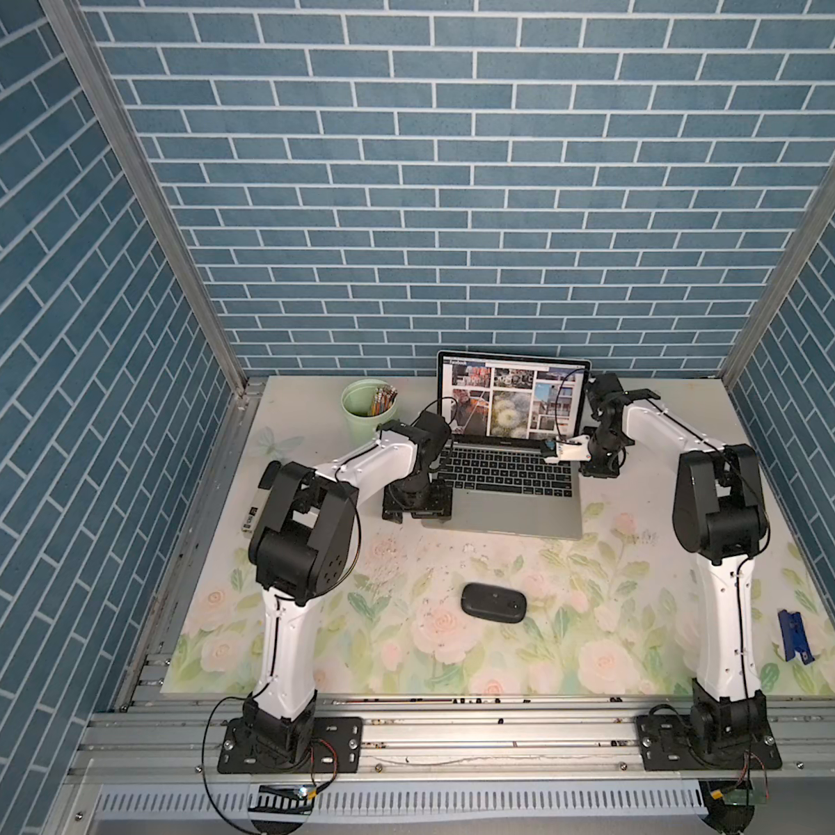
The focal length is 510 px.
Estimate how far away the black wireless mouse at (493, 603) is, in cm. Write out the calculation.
True size ≈ 11.2 cm
Opposite edges: (460, 598), (526, 608)
Size in the image = √((526 - 460)² + (608 - 598)²) = 67 px
Distance = focal length · true size / size in the image = 510 · 11.2 / 67 = 85.3 cm
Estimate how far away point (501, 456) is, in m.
1.082
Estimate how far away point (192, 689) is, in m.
0.804
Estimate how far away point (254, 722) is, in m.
0.650
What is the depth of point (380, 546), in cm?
95.8
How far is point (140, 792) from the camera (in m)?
0.716
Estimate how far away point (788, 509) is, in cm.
106.1
